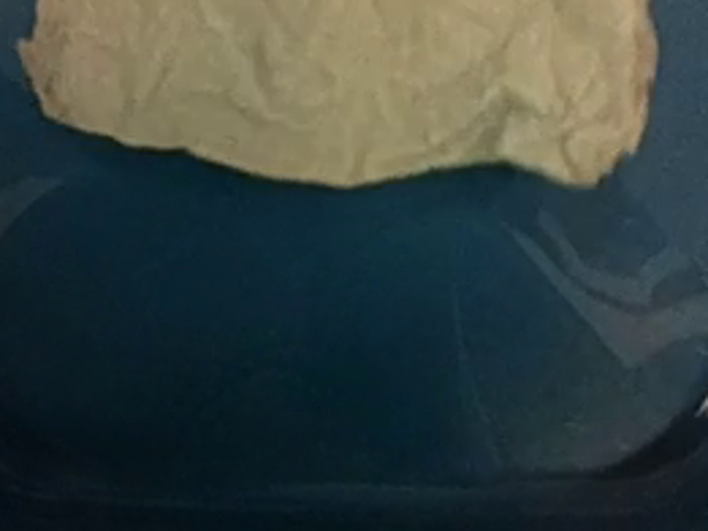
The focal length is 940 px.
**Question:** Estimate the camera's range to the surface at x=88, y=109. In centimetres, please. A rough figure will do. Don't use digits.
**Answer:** Ten centimetres

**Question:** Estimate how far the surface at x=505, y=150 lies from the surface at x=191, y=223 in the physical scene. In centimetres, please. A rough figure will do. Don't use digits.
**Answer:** Four centimetres

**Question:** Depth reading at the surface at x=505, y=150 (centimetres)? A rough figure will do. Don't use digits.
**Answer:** Ten centimetres

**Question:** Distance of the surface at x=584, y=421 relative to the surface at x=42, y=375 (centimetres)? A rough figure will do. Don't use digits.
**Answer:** Six centimetres

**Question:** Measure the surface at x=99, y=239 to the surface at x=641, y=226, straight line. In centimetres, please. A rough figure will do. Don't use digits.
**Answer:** Six centimetres

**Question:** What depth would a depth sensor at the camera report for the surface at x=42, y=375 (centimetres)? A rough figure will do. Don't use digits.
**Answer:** Ten centimetres

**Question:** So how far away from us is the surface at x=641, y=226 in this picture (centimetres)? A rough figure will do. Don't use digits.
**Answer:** Ten centimetres

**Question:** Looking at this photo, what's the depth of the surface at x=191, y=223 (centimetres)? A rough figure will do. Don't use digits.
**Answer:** Ten centimetres

